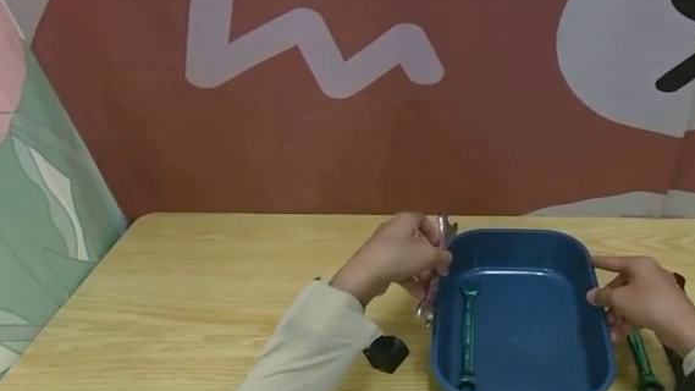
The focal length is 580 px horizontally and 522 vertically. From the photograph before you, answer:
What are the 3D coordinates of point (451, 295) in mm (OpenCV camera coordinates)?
(120, 128, 661)

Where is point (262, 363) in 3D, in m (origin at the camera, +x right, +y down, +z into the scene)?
(-0.059, 0.137, 0.449)

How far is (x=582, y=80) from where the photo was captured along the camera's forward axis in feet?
2.017

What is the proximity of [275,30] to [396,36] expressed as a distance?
133mm

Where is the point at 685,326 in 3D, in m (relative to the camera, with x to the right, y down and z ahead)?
(0.269, 0.118, 0.425)

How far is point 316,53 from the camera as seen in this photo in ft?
2.153

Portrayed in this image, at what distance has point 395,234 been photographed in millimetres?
524

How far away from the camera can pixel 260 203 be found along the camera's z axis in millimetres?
859

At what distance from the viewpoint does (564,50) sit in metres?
0.595

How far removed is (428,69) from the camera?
0.638 meters

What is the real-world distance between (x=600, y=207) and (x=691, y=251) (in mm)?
131

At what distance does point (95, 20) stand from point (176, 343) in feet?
1.290

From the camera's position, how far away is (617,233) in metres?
0.713

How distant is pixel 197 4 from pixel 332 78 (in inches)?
6.30

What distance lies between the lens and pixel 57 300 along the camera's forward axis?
746 mm

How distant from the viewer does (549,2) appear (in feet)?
1.846
